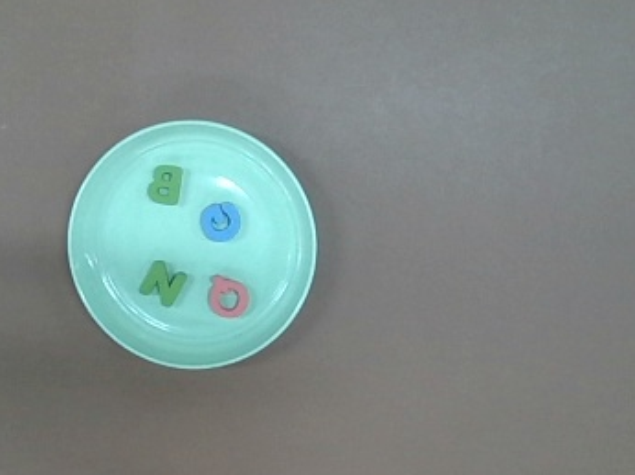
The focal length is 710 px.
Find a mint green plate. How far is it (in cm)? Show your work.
Pixel: (193, 241)
Edge pixels: (68, 244), (314, 244)
Size in the image = 314 - 68 = 246 px
Actual size ~ 19.6 cm
Distance from the camera = focal length * actual size / size in the image = 710 * 19.6 / 246 = 56.6 cm
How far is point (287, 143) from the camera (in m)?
0.571
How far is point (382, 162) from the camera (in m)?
0.571
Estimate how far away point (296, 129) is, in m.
0.569
